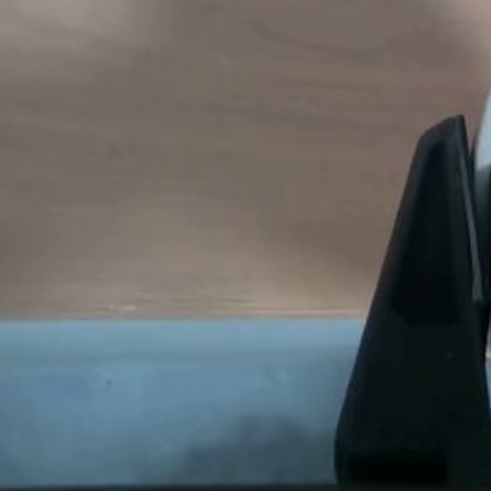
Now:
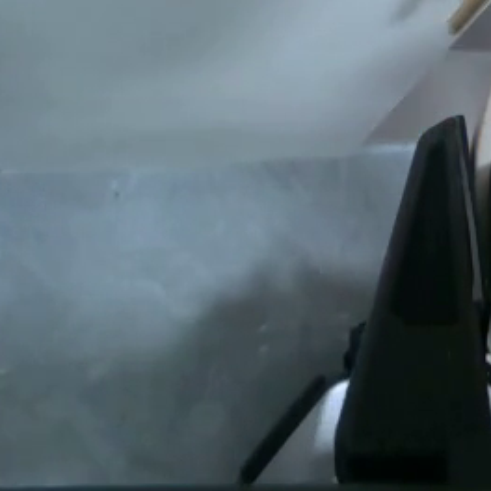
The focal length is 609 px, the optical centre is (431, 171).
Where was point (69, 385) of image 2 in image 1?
out of view
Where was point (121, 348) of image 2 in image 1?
out of view
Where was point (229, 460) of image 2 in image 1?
out of view
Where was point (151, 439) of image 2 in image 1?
out of view
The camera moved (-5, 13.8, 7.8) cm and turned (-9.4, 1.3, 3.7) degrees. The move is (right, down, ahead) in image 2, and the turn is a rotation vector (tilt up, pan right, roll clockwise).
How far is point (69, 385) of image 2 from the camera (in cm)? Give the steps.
Same point in image 1: out of view, so can't triangulate
Estimated depth ≈ 73.5 cm
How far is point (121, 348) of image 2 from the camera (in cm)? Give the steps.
Same point in image 1: out of view, so can't triangulate
Estimated depth ≈ 76.3 cm
